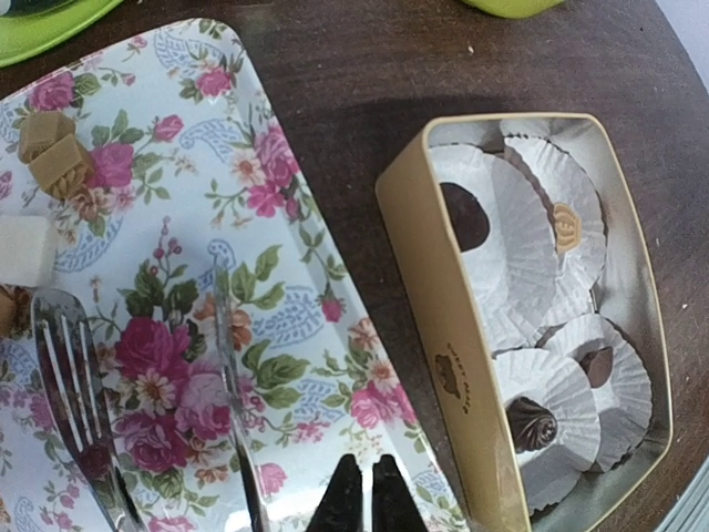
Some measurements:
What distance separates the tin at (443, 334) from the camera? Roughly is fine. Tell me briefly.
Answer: Roughly 141 mm.
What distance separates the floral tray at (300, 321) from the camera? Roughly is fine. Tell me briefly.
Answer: Roughly 147 mm.
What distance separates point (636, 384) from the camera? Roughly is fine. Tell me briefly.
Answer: Roughly 169 mm.
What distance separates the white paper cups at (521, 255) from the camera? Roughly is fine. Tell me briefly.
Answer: Roughly 165 mm.
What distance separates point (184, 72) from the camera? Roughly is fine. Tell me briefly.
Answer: Roughly 144 mm.
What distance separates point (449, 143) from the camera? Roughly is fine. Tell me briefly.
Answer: Roughly 158 mm.
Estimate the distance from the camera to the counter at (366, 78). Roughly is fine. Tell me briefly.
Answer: It's 174 mm away.
